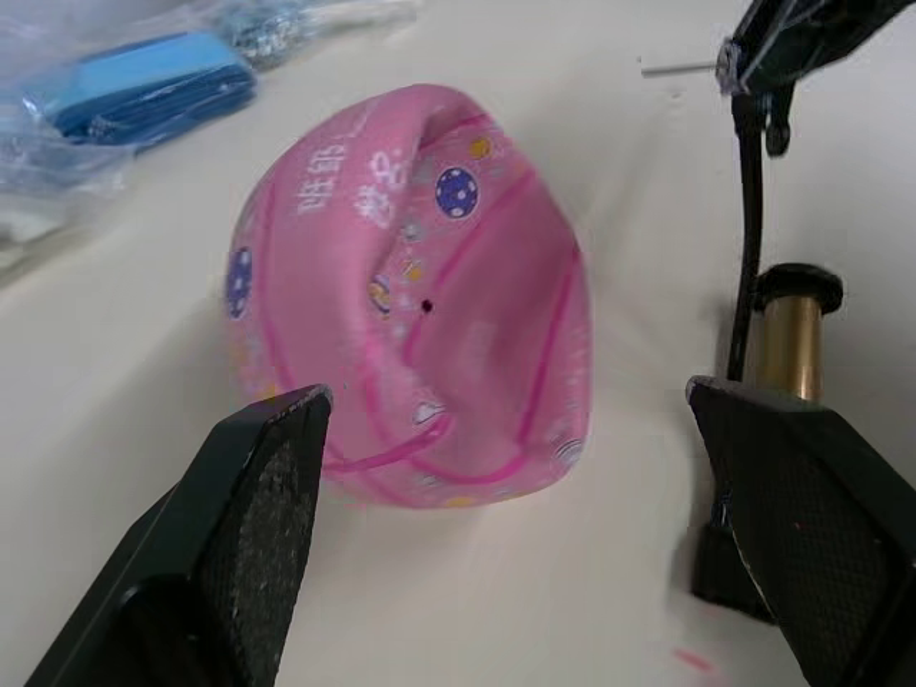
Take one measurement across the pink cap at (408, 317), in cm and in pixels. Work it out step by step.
True size ≈ 14.1 cm
Edges: (377, 95), (436, 505)
Apparent size = √((436 - 377)² + (505 - 95)²) = 414 px
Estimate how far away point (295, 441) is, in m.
0.082
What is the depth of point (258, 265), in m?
0.170
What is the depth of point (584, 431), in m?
0.224
